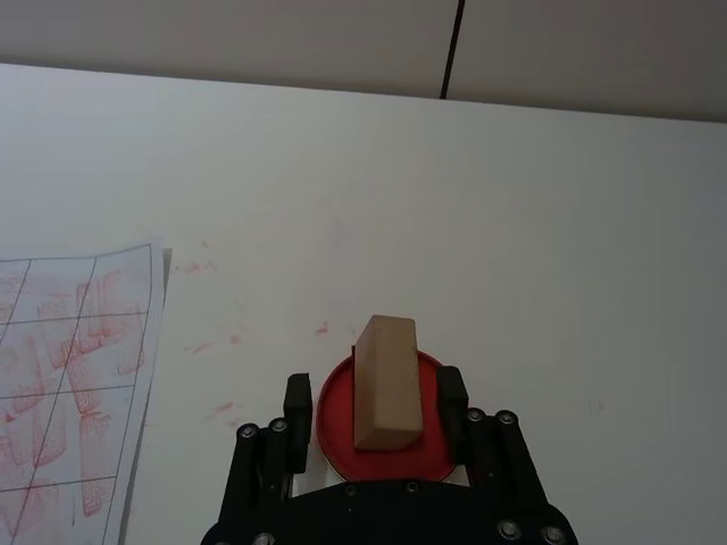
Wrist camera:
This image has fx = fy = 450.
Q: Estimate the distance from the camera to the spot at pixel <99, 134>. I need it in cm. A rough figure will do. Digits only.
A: 30
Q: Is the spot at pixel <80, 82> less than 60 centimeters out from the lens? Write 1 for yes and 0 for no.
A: 1
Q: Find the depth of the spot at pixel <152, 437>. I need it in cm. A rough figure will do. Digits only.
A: 21
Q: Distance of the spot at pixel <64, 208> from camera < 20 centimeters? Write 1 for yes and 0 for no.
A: 0
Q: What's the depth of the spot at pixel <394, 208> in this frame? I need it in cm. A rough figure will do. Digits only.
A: 29
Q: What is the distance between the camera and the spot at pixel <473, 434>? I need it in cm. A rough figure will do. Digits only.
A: 14
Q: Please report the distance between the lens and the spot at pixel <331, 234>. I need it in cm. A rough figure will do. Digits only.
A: 27
